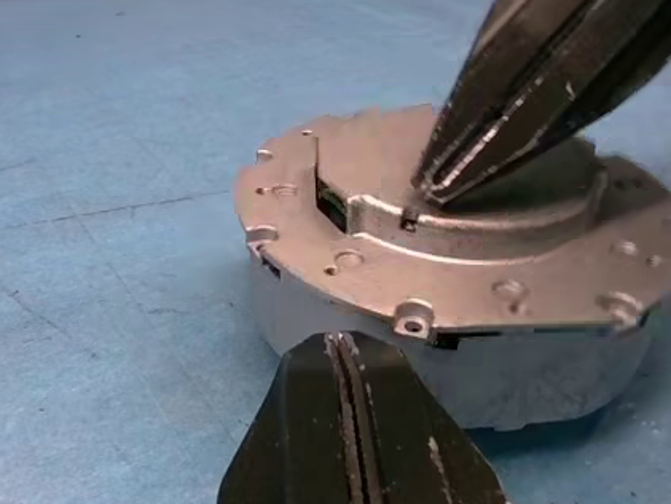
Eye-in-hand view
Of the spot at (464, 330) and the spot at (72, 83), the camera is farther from the spot at (72, 83).
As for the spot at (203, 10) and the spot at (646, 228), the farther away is the spot at (203, 10).
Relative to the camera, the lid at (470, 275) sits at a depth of 0.111 m.
